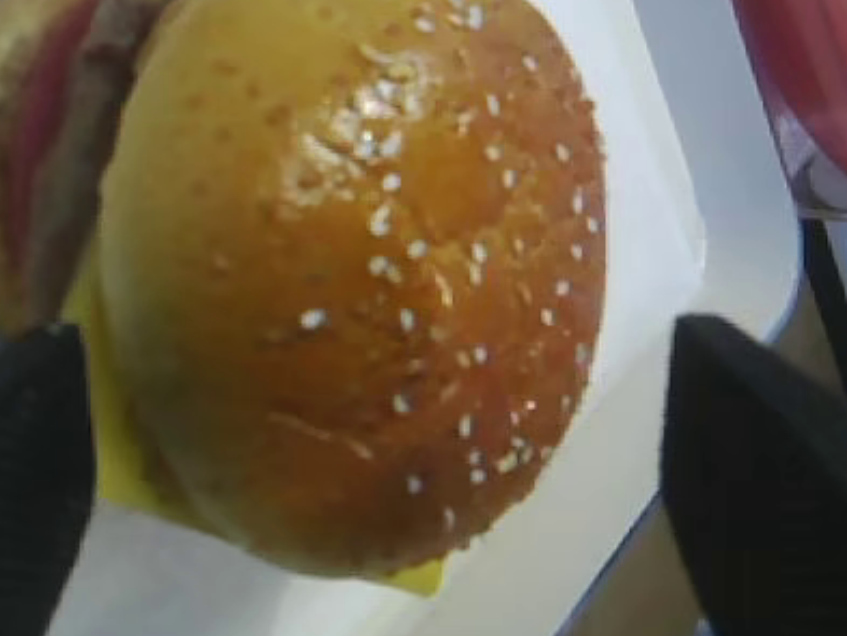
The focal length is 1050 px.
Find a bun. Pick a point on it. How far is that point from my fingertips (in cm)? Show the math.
Where the fingertips would meet: at (377, 433), depth ~ 12.1 cm
Bun: at (354, 218), depth ~ 11.5 cm
Ahead = object depth - fingertip depth = 11.5 - 12.1 = -0.6 cm
Right of the fingertips ~ -0.3 cm
Down from the fingertips ~ -2.5 cm
Straight-line distance = sqrt(ahead**2 + right**2 + down**2) = sqrt((-0.6)**2 + (-0.3)**2 + (-2.5)**2) = 2.6 cm
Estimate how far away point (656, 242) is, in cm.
29.7
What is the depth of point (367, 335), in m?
0.115
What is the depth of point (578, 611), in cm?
21.7
